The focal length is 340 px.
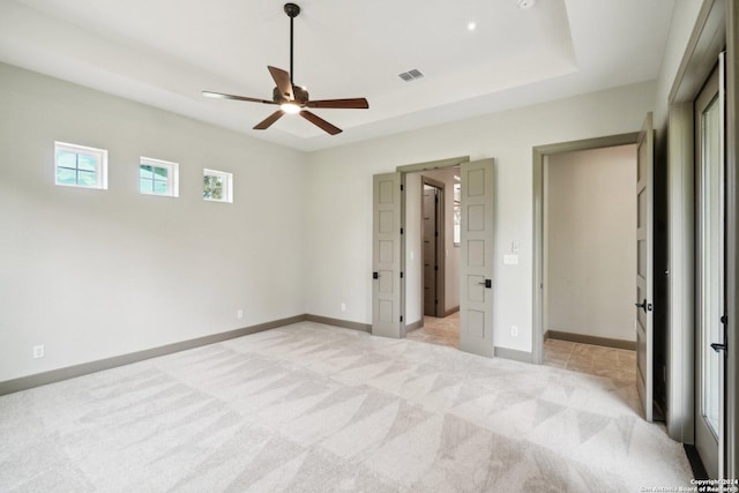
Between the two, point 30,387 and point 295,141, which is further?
point 295,141

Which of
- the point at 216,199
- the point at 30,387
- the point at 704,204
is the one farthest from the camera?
the point at 216,199

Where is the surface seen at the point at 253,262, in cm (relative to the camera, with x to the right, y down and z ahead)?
(-183, 26, 532)

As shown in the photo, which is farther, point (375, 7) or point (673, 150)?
point (375, 7)

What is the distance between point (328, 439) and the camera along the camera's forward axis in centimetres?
243

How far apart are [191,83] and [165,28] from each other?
79 cm

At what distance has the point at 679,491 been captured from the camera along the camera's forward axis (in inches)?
75.8

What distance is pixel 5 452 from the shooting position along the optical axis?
7.50 ft

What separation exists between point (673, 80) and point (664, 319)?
73.9 inches

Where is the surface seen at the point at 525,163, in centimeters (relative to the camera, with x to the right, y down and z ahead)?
(188, -100, 406)

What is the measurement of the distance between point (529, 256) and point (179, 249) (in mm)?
4397

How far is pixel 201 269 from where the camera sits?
4641 millimetres

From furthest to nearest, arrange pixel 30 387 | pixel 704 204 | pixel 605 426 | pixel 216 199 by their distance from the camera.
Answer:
pixel 216 199
pixel 30 387
pixel 605 426
pixel 704 204

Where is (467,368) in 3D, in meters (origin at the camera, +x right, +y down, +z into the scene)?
(1.11, 1.39, 3.82)

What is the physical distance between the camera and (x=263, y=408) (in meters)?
2.89

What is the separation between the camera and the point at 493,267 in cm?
419

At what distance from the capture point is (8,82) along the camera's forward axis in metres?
3.14

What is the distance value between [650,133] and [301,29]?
3039mm

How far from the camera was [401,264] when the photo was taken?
5090 millimetres

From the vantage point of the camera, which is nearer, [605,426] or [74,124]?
[605,426]

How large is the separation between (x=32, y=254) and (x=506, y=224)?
5.06 metres

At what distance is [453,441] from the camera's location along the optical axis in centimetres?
240

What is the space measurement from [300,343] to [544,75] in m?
4.33
